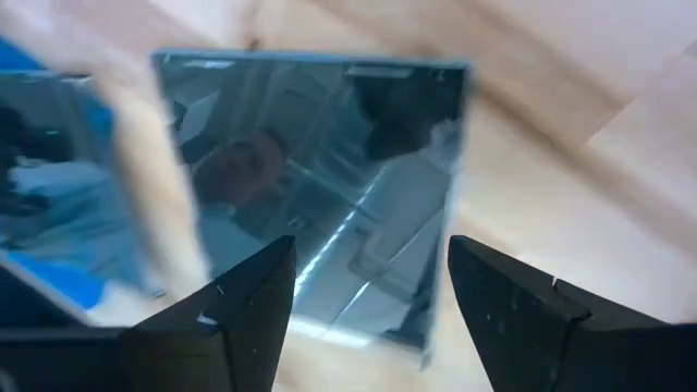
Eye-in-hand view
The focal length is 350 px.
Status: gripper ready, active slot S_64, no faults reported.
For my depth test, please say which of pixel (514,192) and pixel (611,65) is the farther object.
Pixel (514,192).

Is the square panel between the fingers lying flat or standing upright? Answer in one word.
Flat

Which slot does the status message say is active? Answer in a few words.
Slot S_64

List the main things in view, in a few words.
Shiny square panels, wooden surface, black gripper fingers

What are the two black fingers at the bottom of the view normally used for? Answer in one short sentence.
They are used to grip and hold objects.

